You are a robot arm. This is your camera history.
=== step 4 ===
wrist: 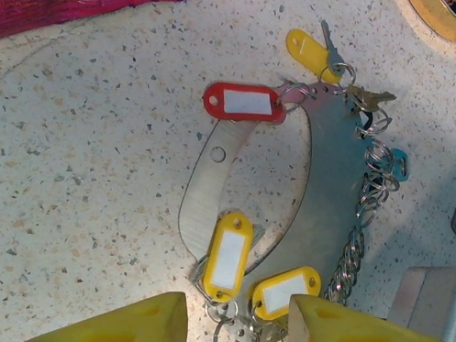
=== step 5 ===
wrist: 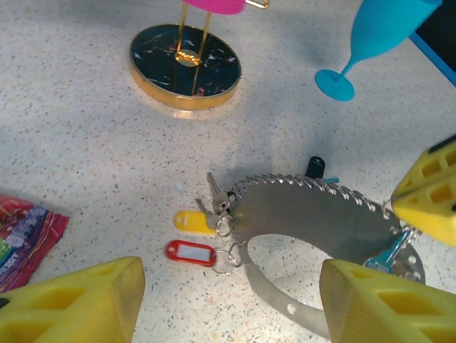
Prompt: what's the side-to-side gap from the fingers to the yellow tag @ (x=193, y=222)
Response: 3.9cm to the left

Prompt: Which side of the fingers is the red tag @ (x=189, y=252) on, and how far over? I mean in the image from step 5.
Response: 4.1cm to the left

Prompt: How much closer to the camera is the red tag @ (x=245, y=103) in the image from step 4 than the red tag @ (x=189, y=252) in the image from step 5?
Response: 5.7cm

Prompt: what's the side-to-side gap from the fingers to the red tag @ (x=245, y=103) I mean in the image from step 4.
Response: 0.3cm to the right

